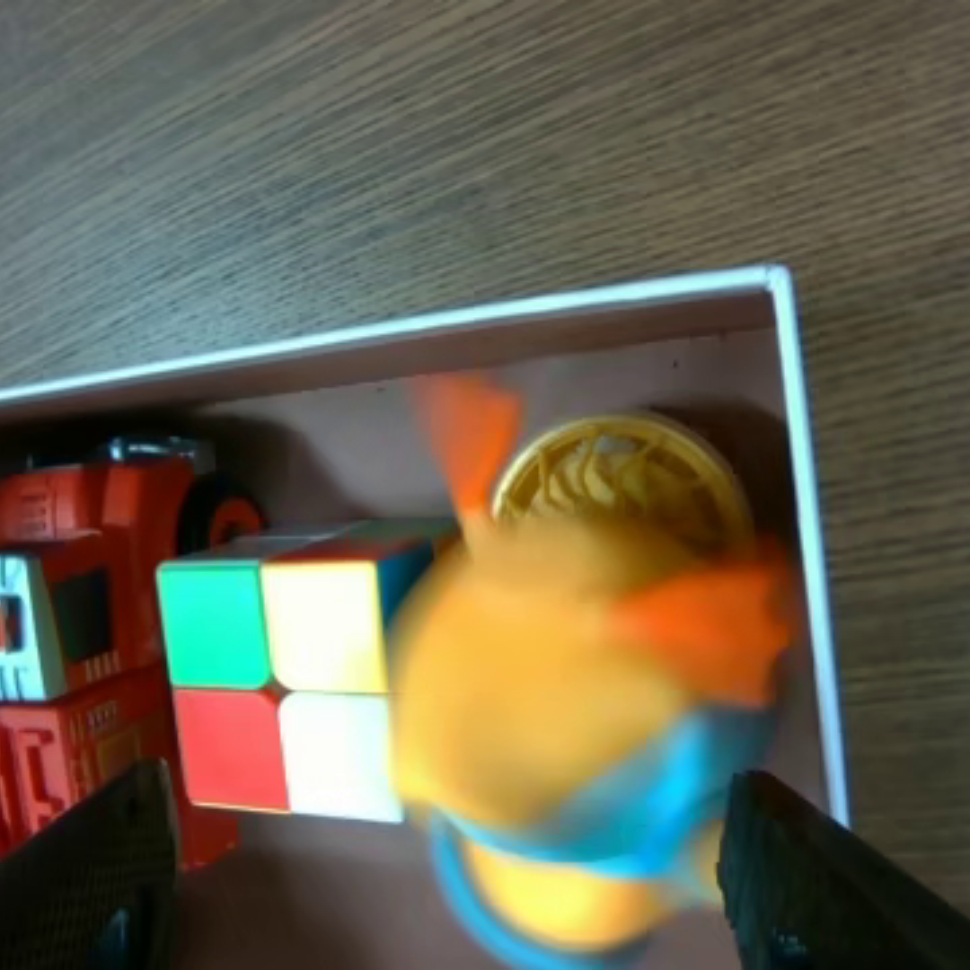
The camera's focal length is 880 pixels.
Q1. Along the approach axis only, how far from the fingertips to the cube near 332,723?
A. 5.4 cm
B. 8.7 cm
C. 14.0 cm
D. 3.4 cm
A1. A. 5.4 cm

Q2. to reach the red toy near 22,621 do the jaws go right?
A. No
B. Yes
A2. A. No

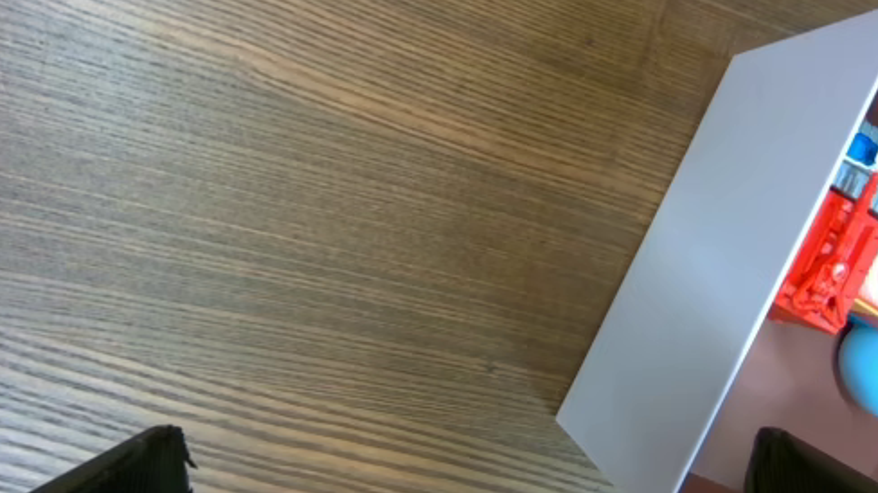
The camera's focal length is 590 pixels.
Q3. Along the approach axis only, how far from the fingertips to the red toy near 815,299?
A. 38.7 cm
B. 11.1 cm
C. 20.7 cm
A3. B. 11.1 cm

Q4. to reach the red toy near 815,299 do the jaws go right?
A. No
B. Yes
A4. B. Yes

